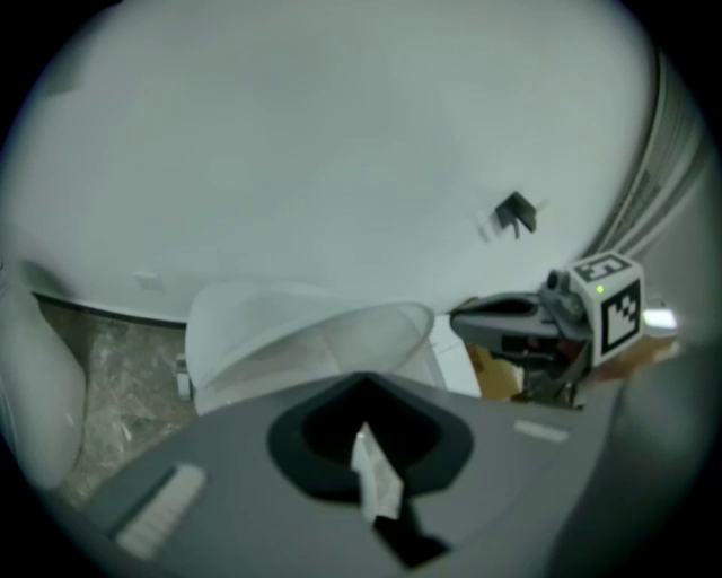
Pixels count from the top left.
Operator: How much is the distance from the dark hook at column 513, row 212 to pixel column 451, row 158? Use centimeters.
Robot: Roughly 33.2 centimeters.
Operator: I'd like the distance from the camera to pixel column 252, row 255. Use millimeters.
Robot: Roughly 379 millimeters from the viewpoint.
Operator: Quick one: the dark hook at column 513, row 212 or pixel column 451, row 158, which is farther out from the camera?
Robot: The dark hook at column 513, row 212 is further.
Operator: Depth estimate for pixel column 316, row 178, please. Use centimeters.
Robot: Roughly 27.7 centimeters from the viewpoint.
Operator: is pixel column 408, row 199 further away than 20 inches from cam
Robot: No.
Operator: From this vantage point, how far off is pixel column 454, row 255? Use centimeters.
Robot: Close to 61.9 centimeters.
